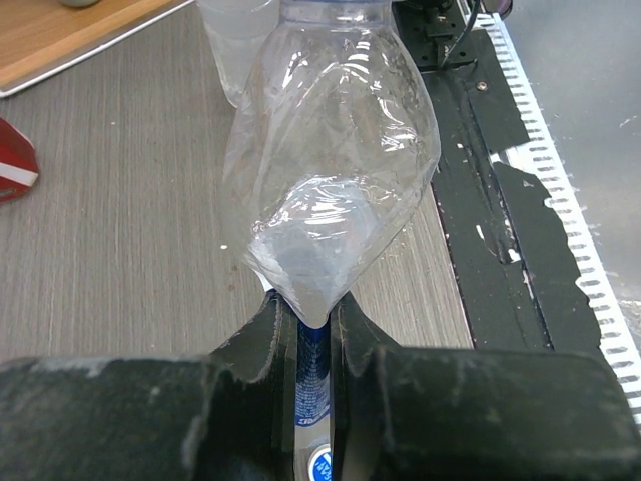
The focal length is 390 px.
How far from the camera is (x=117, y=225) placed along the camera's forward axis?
34.1 cm

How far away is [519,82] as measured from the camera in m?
0.40

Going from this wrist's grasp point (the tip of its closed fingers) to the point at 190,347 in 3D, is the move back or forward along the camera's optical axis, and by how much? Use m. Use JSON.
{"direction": "forward", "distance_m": 0.157}

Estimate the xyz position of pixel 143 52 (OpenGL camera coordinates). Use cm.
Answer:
(-18.7, 20.0, -40.9)

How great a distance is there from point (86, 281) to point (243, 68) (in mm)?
221

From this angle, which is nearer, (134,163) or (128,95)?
(134,163)

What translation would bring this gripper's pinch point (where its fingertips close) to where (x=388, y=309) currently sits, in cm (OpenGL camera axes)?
(5.7, -3.5, -16.9)

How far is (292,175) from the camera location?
0.324 ft

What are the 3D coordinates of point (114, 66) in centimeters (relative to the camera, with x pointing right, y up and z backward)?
(-21.3, 18.2, -40.2)

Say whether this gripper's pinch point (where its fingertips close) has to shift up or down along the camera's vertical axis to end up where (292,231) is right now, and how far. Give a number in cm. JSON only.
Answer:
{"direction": "up", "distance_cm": 2.1}

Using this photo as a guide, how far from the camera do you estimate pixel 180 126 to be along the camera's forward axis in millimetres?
377

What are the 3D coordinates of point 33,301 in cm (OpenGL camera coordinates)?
(-23.5, -4.7, -31.7)

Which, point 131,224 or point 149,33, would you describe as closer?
point 131,224

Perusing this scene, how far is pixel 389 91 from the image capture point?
0.10 metres

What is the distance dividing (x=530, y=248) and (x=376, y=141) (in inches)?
11.22

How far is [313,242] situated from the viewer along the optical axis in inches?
3.91

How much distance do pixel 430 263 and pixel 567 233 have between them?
0.13m

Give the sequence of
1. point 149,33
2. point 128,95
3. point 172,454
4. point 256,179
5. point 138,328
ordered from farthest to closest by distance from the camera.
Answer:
point 149,33 > point 128,95 > point 138,328 > point 256,179 > point 172,454

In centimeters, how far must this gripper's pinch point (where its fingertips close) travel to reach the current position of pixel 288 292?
4.9

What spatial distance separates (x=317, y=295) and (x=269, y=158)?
37mm

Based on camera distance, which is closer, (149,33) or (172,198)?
(172,198)

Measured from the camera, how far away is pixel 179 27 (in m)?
0.42

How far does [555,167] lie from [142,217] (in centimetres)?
37.9

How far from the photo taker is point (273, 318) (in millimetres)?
104

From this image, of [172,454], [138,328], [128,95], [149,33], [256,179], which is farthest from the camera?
[149,33]

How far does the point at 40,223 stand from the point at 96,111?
0.12m

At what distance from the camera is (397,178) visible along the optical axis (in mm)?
108
